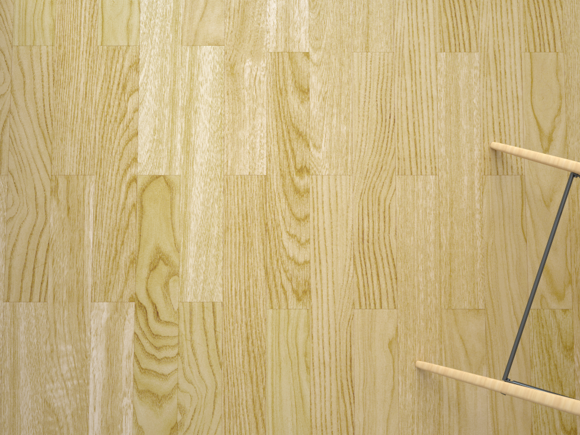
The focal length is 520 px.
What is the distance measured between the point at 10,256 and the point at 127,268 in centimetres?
21

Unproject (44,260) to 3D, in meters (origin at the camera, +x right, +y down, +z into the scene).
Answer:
(-0.43, 0.07, 0.92)

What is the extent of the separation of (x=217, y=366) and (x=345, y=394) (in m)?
0.23

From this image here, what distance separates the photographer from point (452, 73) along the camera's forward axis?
0.93 metres

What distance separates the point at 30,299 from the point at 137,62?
46cm

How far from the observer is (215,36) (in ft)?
3.03

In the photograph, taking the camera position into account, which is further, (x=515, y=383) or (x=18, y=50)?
(x=18, y=50)

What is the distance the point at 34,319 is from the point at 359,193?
0.61 m

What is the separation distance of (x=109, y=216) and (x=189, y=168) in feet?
0.54

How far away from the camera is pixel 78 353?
3.02 feet

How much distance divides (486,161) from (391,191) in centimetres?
18

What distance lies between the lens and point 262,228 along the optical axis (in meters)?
0.92

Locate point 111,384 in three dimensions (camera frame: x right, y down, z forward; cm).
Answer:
(-31, 29, 92)

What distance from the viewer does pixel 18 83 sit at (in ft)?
3.01

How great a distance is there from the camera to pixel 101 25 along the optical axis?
0.92 meters

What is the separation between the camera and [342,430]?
36.4 inches

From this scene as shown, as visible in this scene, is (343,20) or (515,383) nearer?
(515,383)

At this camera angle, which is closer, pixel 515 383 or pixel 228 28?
pixel 515 383

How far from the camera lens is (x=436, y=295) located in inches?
36.5

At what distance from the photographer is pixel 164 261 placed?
3.02 ft

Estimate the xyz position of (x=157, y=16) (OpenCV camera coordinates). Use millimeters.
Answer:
(-238, -361, 923)
